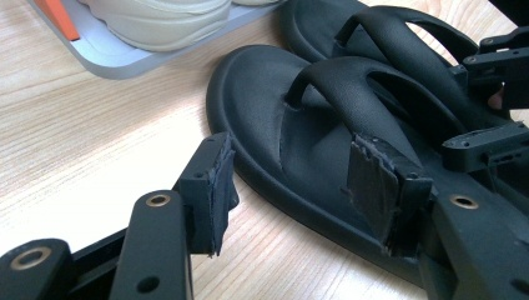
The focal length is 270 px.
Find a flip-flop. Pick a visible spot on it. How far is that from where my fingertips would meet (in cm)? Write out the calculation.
Where the fingertips would meet: pixel (288, 154), depth ≈ 11.2 cm
Flip-flop: pixel (291, 135), depth ≈ 18.1 cm
Ahead = object depth - fingertip depth = 18.1 - 11.2 = 6.9 cm
Right of the fingertips ≈ 0.8 cm
Down from the fingertips ≈ -1.2 cm
Distance = sqrt(ahead^2 + right^2 + down^2) = sqrt(6.9^2 + 0.8^2 + (-1.2)^2) = 7.0 cm
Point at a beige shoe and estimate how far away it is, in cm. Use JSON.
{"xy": [160, 25], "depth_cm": 16.0}
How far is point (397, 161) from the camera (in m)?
0.080
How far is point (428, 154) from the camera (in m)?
0.204
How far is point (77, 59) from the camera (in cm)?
17.3
